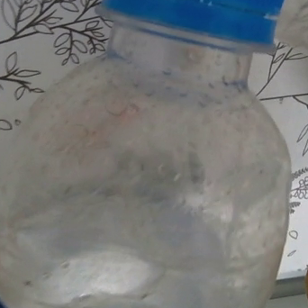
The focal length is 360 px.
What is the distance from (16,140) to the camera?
0.094 m

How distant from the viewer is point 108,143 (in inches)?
2.71

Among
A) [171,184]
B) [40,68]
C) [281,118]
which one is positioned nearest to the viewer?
[171,184]

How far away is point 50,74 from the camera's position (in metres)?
0.088

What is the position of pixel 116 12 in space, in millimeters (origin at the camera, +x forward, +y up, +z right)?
(71, 29, -8)

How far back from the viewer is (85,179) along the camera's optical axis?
0.224 ft

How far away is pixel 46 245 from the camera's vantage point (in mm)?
69

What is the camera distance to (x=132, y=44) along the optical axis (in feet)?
0.242

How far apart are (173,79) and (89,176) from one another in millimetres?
26

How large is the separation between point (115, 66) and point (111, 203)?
0.030m

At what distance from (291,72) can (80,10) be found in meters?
0.064

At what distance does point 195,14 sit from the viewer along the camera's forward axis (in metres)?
0.066

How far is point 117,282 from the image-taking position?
0.224ft

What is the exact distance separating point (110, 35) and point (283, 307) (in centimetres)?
14.1

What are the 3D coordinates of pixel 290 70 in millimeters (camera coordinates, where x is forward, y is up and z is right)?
(106, 25, 41)

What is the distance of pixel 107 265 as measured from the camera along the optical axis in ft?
0.223

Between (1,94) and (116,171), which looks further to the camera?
(1,94)

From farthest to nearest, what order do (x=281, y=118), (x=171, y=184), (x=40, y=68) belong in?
1. (x=281, y=118)
2. (x=40, y=68)
3. (x=171, y=184)

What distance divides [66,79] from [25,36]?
14mm

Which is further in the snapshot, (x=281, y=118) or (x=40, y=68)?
(x=281, y=118)

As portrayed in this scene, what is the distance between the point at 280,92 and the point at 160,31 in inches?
2.12

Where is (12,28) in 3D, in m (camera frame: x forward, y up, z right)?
(0.081, 0.030, -0.033)
